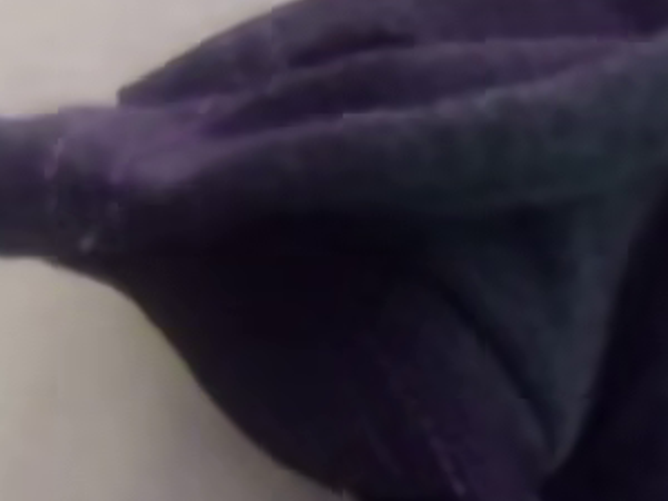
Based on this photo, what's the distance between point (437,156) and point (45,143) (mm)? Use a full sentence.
Measured in 3D, the distance from point (437,156) to point (45,143) is 61 mm.

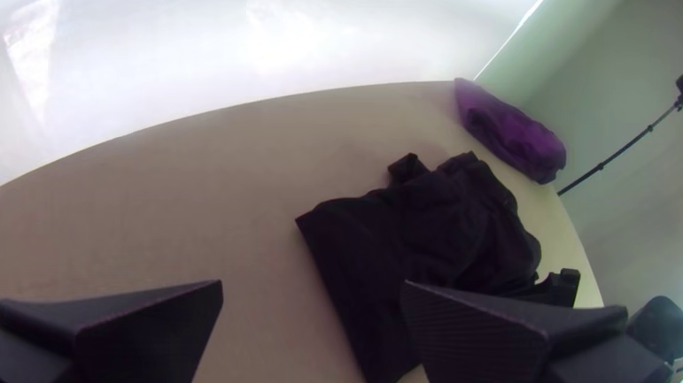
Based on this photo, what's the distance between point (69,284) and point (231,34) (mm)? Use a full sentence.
Measured in 3D, the distance from point (69,284) to point (231,34) is 390 mm.

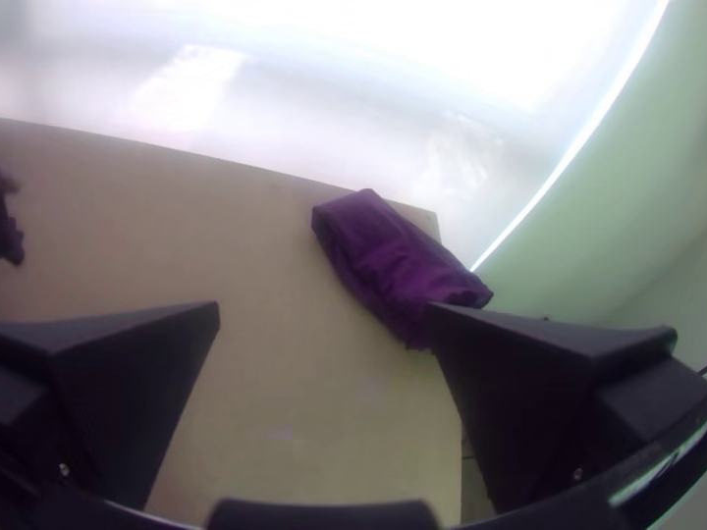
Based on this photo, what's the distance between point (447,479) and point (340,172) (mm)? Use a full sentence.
Measured in 3D, the distance from point (447,479) to point (340,172) is 620 mm.

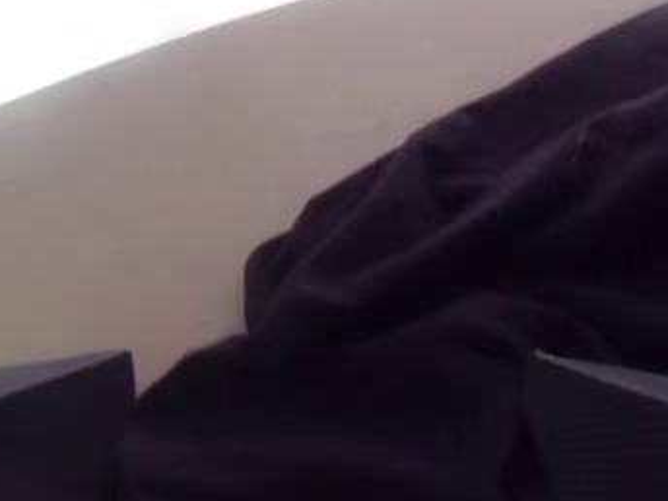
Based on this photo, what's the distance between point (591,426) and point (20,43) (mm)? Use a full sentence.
Measured in 3D, the distance from point (591,426) to point (20,43) is 612 mm.

